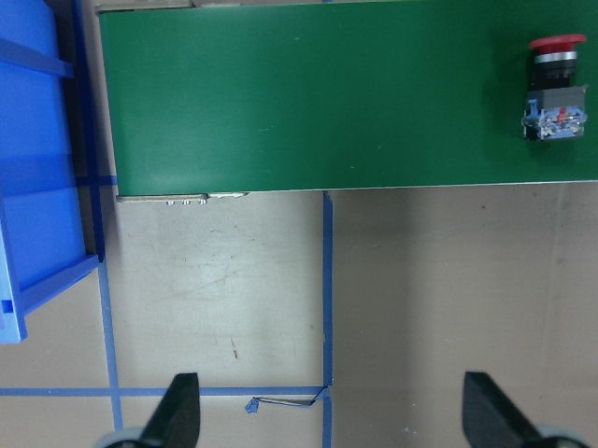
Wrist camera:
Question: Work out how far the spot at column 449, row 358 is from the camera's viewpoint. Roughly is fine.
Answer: 48 centimeters from the camera.

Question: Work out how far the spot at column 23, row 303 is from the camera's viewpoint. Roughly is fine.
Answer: 34 centimeters from the camera.

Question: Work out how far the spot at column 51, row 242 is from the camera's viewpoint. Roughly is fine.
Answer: 39 centimeters from the camera.

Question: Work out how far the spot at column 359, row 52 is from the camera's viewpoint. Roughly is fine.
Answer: 35 centimeters from the camera.

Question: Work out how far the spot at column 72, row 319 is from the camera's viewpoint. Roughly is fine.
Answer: 47 centimeters from the camera.

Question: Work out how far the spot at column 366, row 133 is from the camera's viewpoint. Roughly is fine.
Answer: 37 centimeters from the camera.

